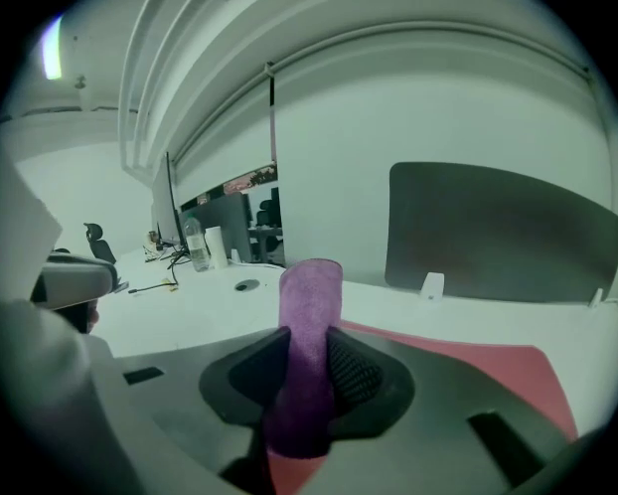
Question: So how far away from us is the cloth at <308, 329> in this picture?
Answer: About 9.9 cm

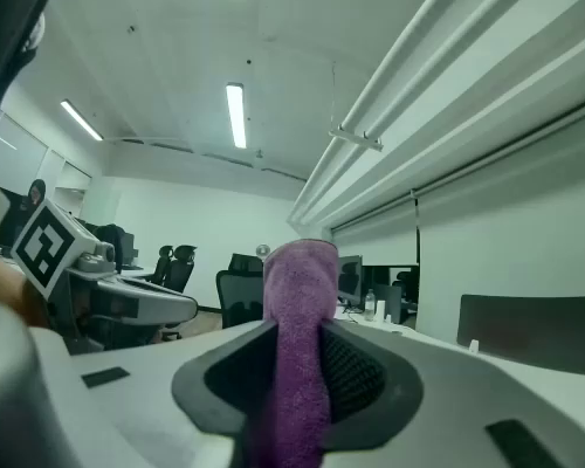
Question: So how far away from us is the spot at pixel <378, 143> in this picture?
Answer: About 114.4 cm

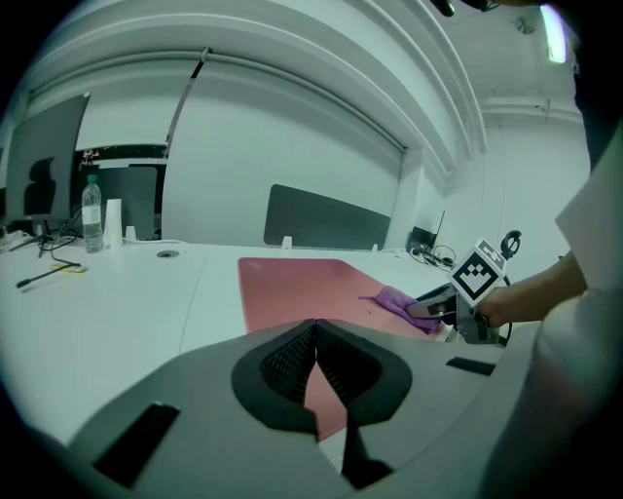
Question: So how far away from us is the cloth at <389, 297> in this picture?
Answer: About 29.1 cm

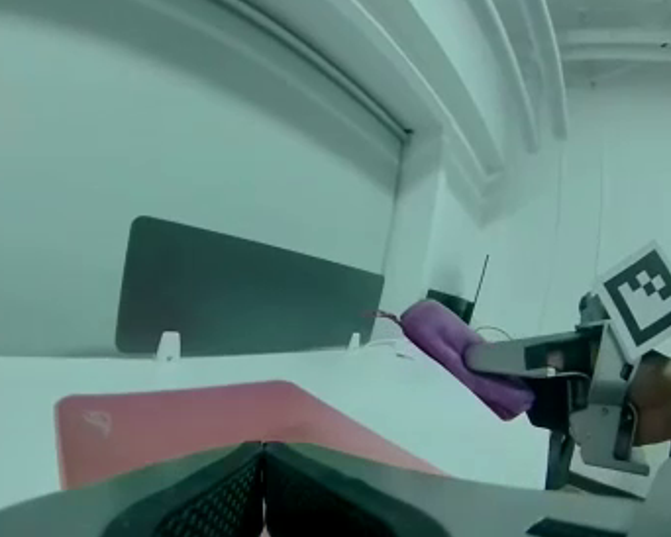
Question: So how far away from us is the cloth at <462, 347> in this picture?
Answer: About 27.3 cm

